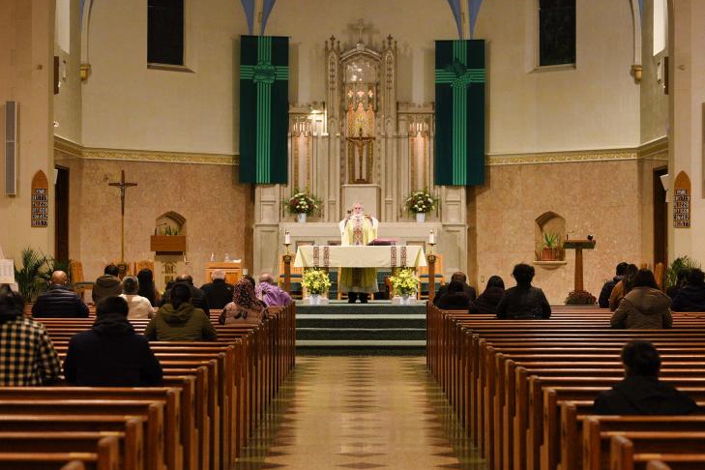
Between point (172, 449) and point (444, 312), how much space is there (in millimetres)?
6901

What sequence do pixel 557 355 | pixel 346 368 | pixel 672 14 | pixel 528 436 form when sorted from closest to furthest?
pixel 528 436, pixel 557 355, pixel 346 368, pixel 672 14

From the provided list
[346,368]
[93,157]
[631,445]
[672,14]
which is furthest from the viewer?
[93,157]

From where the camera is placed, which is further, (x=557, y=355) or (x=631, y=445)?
(x=557, y=355)

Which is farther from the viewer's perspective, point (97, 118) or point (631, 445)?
point (97, 118)

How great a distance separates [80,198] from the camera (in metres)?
21.0

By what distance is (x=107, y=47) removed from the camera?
21.7m

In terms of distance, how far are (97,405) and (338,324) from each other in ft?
36.3

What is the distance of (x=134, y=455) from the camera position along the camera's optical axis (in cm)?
385

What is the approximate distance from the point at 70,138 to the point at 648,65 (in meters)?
10.2

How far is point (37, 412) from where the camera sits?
4364mm

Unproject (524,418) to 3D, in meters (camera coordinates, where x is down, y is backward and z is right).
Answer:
(0.92, -5.93, 0.86)

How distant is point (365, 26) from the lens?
23151 millimetres

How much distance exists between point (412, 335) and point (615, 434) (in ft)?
37.5

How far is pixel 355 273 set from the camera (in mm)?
17634

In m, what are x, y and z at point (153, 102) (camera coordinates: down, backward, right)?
(-2.50, -22.17, -3.74)

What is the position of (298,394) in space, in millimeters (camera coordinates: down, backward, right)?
(1447, -10764, -493)

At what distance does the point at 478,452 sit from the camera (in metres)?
7.74

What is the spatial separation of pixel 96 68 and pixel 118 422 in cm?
1830

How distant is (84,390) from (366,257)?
12176 millimetres

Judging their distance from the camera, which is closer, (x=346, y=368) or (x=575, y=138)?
(x=346, y=368)

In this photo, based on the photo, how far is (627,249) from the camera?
21.2m

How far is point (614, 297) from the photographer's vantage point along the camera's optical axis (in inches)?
467
